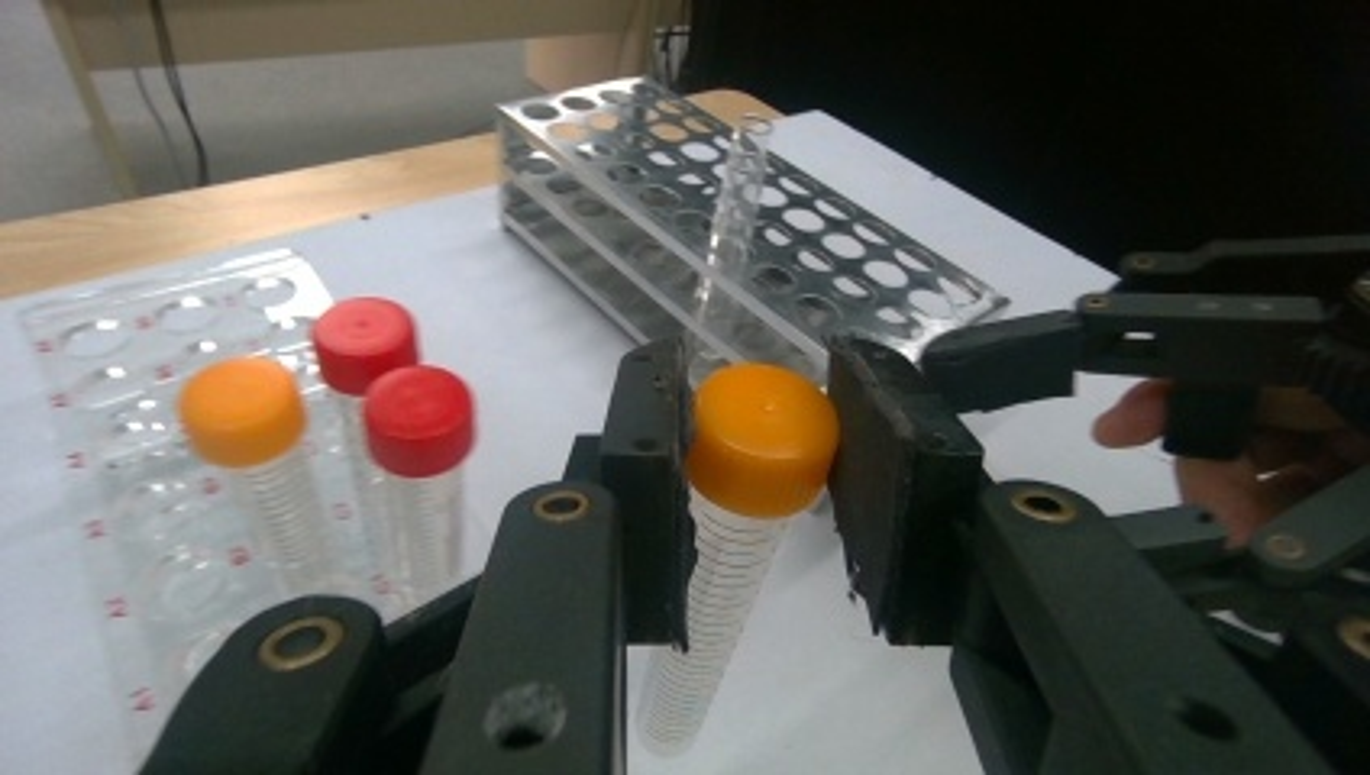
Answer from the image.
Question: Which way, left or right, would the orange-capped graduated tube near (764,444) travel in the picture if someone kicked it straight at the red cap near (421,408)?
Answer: Left

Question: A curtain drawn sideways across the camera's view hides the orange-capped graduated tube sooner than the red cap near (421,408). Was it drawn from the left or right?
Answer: Right

